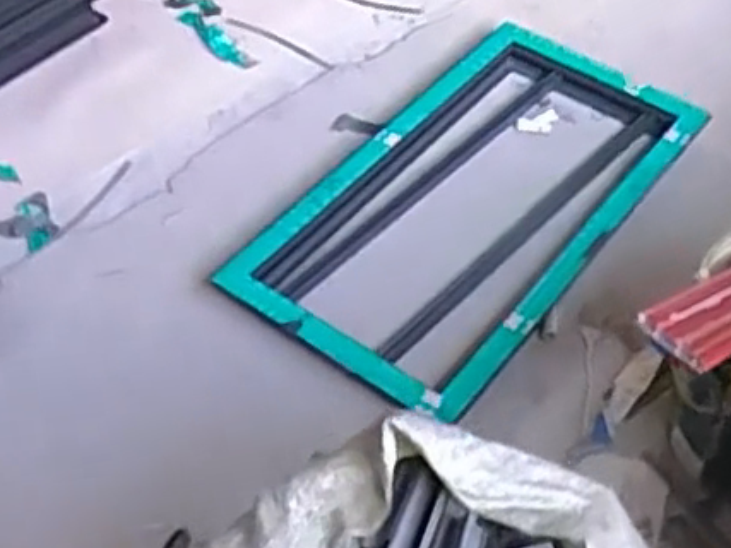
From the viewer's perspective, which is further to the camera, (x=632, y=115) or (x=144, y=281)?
(x=632, y=115)

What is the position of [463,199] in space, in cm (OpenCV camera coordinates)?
(17.9, -13.6, 189.8)

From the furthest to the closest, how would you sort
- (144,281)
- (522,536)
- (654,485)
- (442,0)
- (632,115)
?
1. (442,0)
2. (632,115)
3. (144,281)
4. (654,485)
5. (522,536)

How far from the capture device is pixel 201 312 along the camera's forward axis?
1807 mm

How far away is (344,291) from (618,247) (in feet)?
1.617

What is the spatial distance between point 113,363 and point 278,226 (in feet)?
1.153

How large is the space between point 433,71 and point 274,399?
2.751ft

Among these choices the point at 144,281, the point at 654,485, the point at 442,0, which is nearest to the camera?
the point at 654,485

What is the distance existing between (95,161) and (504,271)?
2.680 ft

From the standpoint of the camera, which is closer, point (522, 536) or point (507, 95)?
point (522, 536)

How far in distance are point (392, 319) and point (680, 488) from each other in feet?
1.768

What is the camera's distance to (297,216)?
6.102 feet

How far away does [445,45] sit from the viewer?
2.246 m

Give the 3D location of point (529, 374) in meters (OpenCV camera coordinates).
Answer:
(0.271, 0.165, 1.713)

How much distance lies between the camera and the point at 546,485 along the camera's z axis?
2.811 feet

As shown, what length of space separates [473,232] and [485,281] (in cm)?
12.7

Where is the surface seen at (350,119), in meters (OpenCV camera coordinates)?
(-0.030, -0.315, 2.119)

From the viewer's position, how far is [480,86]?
2070 mm

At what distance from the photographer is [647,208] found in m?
1.897

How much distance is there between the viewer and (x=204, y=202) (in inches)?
76.45

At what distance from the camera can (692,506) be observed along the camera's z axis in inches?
59.47

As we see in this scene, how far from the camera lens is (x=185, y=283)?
1.838 meters

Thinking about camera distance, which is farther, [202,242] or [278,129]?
[278,129]
